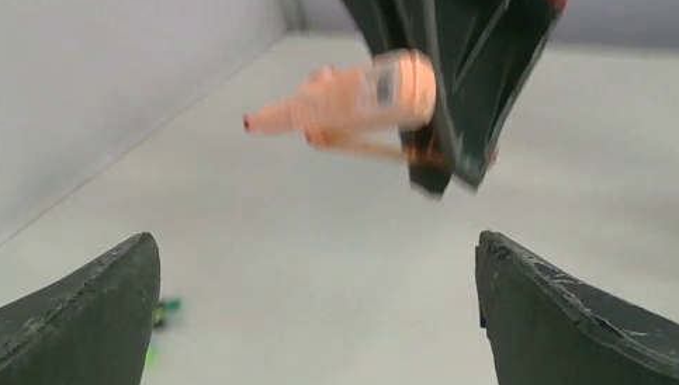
Input: What's the camera depth reading for the point at [85, 360]?
Output: The point at [85, 360] sits 10.2 cm from the camera.
Input: How much distance separates the camera from the point at [300, 108]?
Output: The range from the camera to the point at [300, 108] is 20.3 cm.
Input: Judging by depth only, is the point at [212, 291] nearer to the viewer than the point at [582, 271]? Reply YES or NO.
Output: NO
Input: Does the point at [675, 221] fall at a range of less than 20 cm from the camera? Reply YES or NO.
Output: NO
Input: What's the range from the camera to the point at [596, 301]?
Output: The distance between the lens and the point at [596, 301] is 10.1 cm.
Input: Find the real distance, not the image one, between the point at [300, 108] and the point at [85, 360].
Output: Measured point to point, the point at [300, 108] and the point at [85, 360] are 11.9 cm apart.
